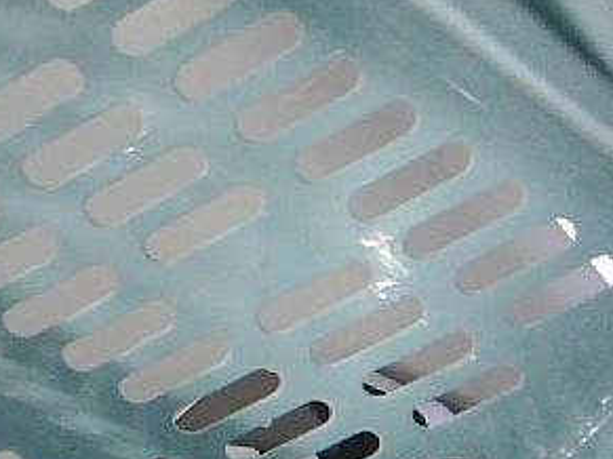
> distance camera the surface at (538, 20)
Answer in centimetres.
11.6 centimetres
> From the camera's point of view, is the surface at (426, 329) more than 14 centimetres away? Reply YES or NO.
YES
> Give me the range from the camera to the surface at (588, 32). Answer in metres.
0.117 metres
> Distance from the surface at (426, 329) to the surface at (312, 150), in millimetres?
63 millimetres
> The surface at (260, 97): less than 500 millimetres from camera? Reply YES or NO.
YES
